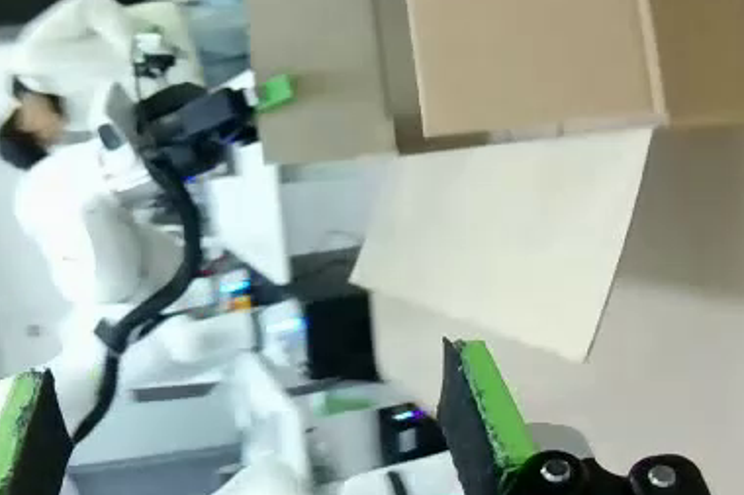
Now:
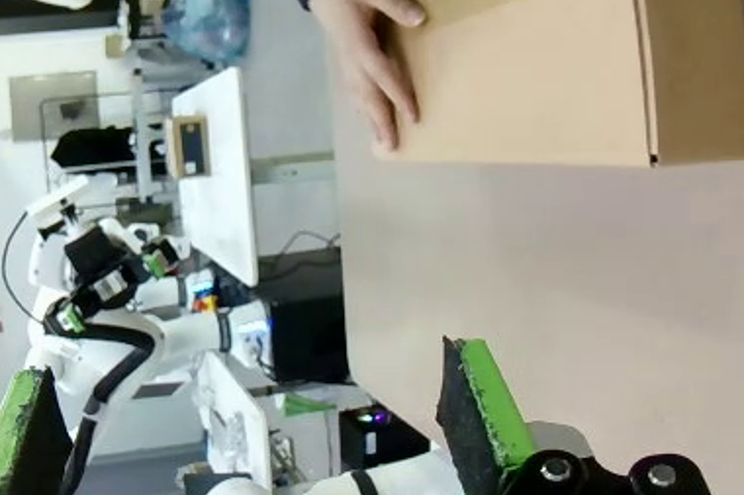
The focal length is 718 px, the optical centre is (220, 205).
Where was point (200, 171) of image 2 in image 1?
[230, 171]
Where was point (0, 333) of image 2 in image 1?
[38, 336]
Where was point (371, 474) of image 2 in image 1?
[398, 470]
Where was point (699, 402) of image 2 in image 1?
[720, 388]
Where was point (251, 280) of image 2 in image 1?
[283, 279]
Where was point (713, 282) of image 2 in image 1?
[731, 264]
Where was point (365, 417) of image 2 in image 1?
[401, 415]
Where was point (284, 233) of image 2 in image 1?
[316, 232]
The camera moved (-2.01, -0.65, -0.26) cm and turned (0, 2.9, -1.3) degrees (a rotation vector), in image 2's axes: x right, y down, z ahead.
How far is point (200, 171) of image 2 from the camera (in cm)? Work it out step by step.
In image 1: (230, 171)
Lens distortion: small
Corrected for the turn = (230, 171) rotated by (0, -2.9, 1.3) degrees = (194, 171)
Shift in x = 194 − 200 = -6 px, too small to triangulate
Depth ≈ 219.8 cm
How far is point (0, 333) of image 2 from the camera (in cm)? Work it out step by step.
In image 1: (38, 336)
Lens distortion: too large to triangulate
Depth ≈ 520.5 cm
